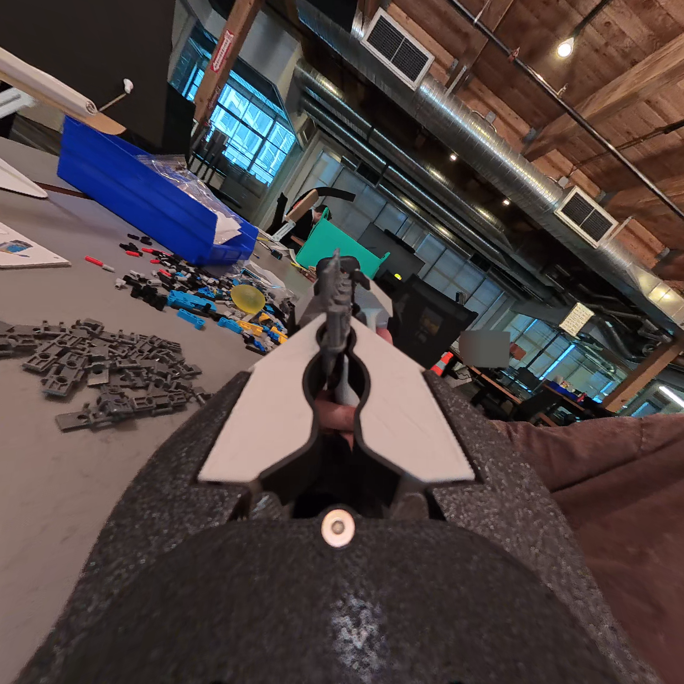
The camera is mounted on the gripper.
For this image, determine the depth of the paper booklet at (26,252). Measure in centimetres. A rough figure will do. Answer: 27 cm.
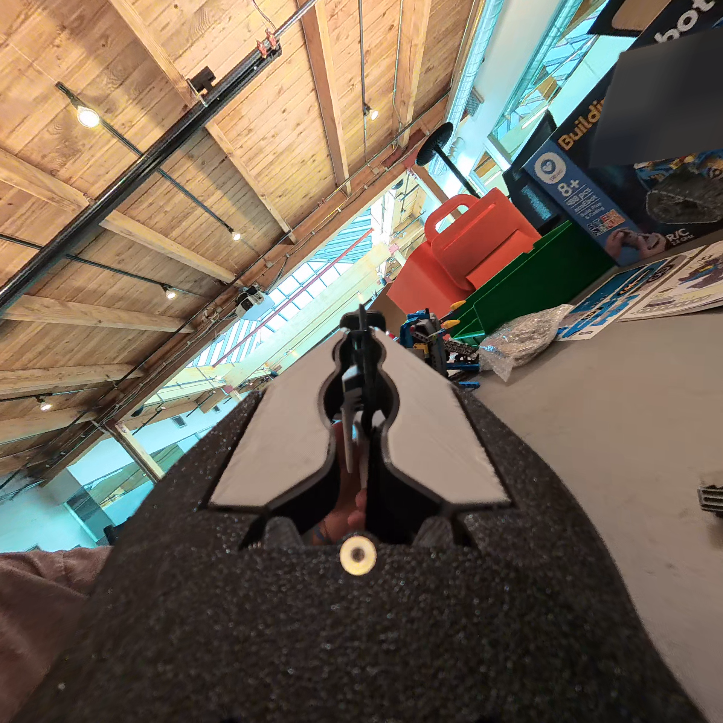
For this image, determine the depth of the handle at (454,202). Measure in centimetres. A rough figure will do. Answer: 77 cm.
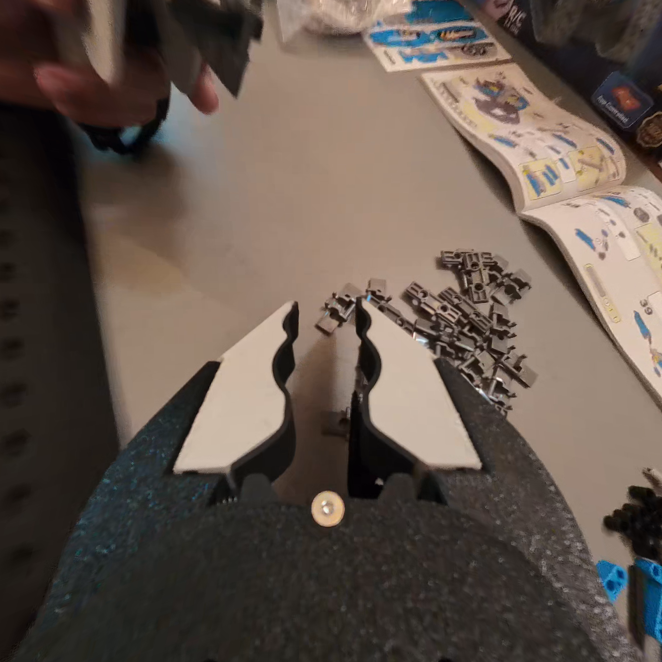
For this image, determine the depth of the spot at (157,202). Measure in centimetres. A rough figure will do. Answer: 19 cm.
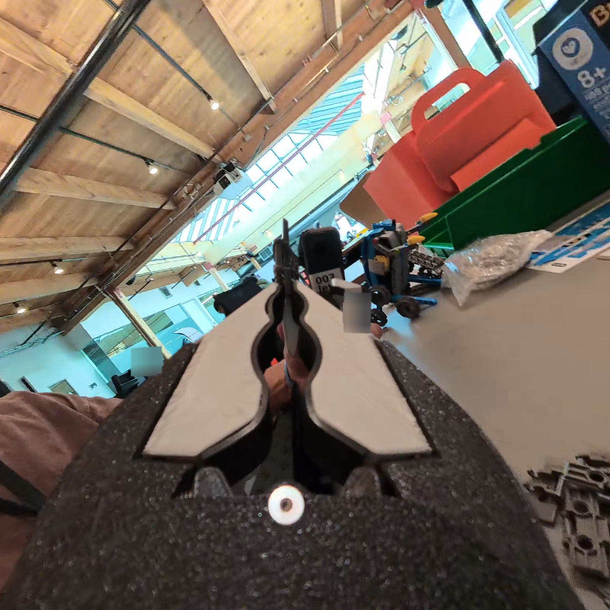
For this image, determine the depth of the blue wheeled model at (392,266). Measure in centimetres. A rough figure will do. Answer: 50 cm.
